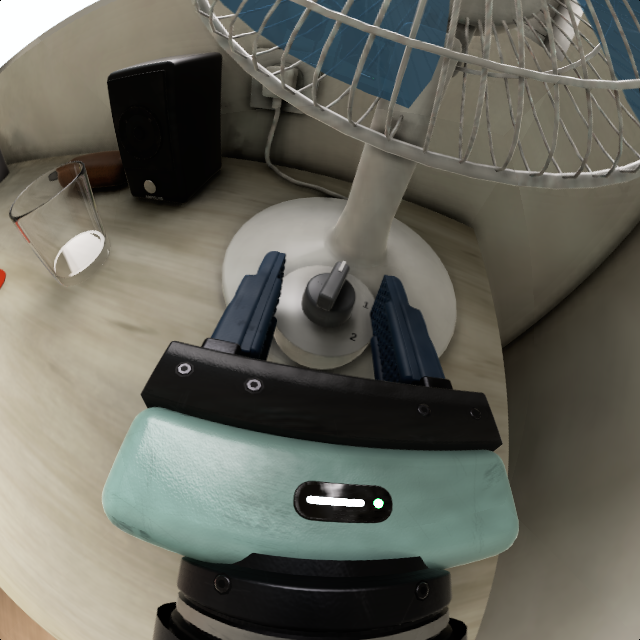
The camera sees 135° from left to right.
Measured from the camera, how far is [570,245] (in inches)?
11.98

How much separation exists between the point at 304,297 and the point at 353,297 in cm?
2.9

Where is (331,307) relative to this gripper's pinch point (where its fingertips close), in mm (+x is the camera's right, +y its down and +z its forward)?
(0, 13, -5)

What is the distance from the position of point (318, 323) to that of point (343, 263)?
1.49 inches

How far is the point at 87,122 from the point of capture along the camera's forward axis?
0.905ft

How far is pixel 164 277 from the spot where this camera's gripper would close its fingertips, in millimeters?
148

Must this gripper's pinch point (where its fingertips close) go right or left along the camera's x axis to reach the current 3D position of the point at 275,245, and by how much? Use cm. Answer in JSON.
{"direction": "left", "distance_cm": 4.1}

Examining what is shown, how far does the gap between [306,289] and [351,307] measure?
28mm

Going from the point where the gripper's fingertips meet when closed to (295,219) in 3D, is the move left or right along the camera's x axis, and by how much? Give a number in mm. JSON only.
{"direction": "left", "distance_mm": 27}

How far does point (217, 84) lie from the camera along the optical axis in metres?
0.199

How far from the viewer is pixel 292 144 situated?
314mm

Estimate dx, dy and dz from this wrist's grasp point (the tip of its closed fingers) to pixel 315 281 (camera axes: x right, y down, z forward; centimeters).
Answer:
(-0.9, -0.3, 0.7)

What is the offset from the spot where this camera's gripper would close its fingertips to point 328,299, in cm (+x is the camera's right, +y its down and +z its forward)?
(-0.2, 0.9, -1.1)

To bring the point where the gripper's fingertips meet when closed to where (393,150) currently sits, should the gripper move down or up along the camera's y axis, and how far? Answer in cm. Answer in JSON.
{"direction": "up", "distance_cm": 5.6}

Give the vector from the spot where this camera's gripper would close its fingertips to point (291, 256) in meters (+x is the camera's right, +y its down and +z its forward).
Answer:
(-0.027, -0.027, 0.045)

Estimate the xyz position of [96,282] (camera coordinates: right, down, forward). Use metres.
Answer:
(-0.203, -0.034, 0.188)

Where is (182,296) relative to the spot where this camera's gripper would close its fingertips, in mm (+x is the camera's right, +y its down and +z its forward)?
(-115, 1, 45)

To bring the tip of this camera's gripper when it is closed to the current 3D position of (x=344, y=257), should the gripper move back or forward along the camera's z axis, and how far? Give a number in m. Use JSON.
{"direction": "forward", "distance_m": 0.038}

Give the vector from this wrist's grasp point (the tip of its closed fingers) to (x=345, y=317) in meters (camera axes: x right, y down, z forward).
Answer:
(0.009, 0.018, 0.007)

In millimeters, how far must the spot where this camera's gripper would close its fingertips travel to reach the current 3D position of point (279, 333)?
41
